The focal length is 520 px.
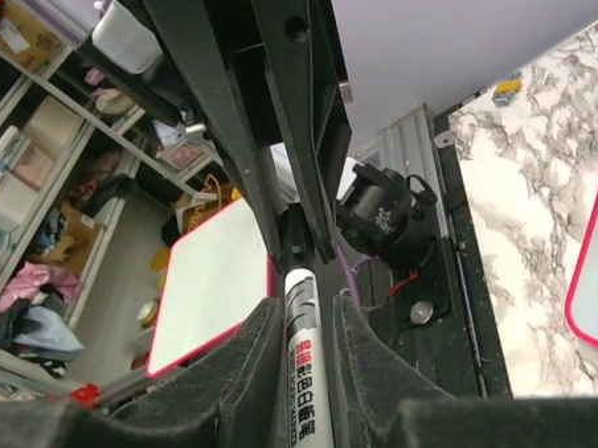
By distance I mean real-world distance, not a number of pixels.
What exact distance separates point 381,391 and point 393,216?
0.49 metres

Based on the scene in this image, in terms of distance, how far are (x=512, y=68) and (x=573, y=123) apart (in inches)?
8.26

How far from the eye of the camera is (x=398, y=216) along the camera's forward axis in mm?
565

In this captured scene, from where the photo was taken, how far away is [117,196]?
2.66m

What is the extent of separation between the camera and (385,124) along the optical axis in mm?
857

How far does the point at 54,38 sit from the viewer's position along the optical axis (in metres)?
2.35

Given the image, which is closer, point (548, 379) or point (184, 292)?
point (548, 379)

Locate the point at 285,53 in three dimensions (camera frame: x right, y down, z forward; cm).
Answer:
(-0.5, -6.0, 18.5)

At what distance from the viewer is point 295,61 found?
0.18m

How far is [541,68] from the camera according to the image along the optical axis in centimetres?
67.8

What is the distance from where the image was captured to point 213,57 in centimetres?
18.8

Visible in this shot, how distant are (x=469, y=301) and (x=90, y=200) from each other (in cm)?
241.8

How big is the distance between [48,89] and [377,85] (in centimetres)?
213.9

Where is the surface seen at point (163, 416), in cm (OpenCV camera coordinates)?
(-1.9, 2.7, 7.3)

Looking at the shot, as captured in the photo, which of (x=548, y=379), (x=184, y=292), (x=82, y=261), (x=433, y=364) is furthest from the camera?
(x=82, y=261)

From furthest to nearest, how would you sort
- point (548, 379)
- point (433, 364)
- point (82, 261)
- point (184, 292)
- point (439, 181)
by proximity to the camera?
point (82, 261), point (184, 292), point (439, 181), point (433, 364), point (548, 379)

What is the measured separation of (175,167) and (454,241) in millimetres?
2387

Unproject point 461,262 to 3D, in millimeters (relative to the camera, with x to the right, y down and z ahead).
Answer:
(191, 45, 602)

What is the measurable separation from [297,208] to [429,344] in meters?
0.41

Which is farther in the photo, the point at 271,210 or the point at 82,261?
the point at 82,261

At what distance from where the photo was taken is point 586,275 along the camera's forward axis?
1.369ft

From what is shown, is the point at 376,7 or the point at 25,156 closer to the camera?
the point at 376,7

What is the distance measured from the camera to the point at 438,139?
0.76 m
